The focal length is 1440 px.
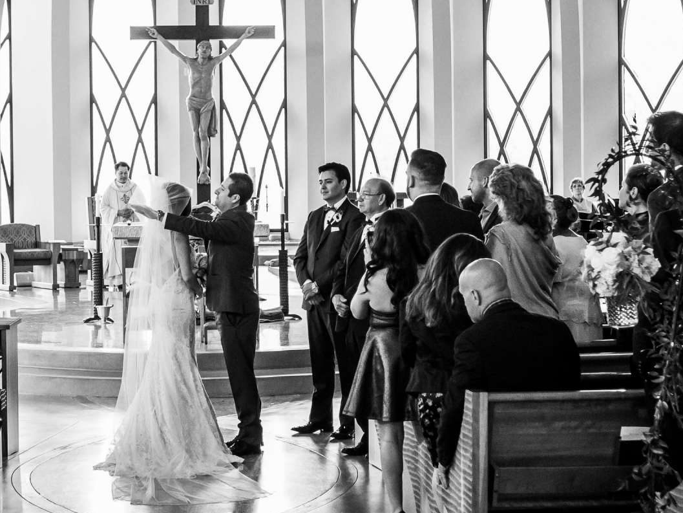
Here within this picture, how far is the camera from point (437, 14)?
715 inches

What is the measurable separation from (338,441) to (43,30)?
9.55 m

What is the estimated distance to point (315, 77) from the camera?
1757 centimetres

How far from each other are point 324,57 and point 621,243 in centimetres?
1333

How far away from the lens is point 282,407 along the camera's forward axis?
9.34m

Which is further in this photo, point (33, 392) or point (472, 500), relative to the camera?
point (33, 392)

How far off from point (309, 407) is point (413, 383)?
3710mm

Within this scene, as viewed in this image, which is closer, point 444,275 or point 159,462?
point 444,275

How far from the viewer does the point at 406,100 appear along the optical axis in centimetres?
1882

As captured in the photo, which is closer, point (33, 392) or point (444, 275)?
point (444, 275)

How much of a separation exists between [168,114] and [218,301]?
1025 cm

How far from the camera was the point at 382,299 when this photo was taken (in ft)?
21.1

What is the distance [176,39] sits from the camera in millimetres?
14183

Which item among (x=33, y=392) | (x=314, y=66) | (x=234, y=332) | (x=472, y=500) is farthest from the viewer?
(x=314, y=66)

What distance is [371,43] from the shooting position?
18.8 metres

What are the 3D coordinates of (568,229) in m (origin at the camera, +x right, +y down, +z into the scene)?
(1.27, -0.16, 8.22)

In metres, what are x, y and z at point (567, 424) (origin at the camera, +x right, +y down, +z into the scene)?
(0.79, 0.58, 5.18)

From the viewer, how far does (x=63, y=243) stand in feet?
52.4

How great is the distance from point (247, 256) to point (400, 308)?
1553 mm

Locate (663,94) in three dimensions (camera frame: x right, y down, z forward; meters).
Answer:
(4.25, -2.15, 19.36)

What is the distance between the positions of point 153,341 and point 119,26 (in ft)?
35.7

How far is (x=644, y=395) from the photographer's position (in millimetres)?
5178

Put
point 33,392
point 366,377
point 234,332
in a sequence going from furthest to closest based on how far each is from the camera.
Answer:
point 33,392
point 234,332
point 366,377
